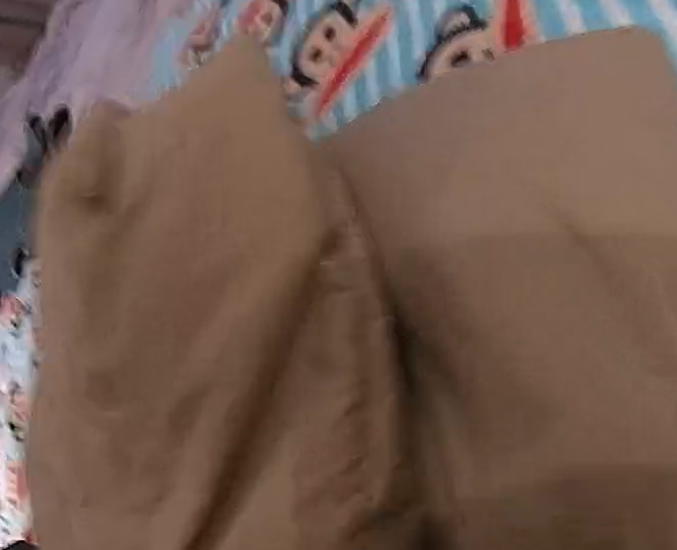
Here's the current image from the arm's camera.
Tell me the distance from the viewpoint to the spot at <23, 515>.
75.4 centimeters
Tell me how far it is between the spot at <23, 515> and the spot at <316, 250>.
83.9 centimeters
Estimate how far the spot at <268, 152> lies from the spot at <253, 219> in the physical scene.
1.4 centimeters
What distance separates the spot at <140, 473> from the camera?
12.5 centimeters
What's the camera's distance to the spot at <316, 250>?
11.2 centimeters
